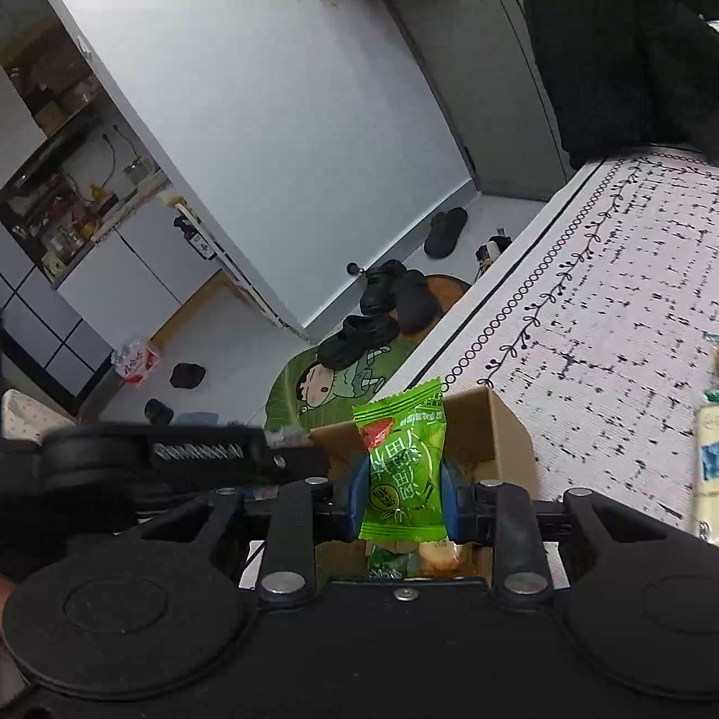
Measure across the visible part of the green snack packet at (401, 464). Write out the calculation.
Actual span ≈ 5.1 cm
Opposite edges: (398, 394), (405, 538)
Apparent span = √((405 - 398)² + (538 - 394)²) = 144 px
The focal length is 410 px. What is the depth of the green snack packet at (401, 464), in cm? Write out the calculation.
Distance = focal length × actual span / apparent span = 410 × 5.1 / 144 = 14.5 cm
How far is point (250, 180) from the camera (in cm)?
110.7
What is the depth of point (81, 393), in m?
2.32
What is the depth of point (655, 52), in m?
0.35
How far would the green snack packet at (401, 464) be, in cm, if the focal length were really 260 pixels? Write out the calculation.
Distance = focal length × actual span / apparent span = 260 × 5.1 / 144 = 9.2 cm
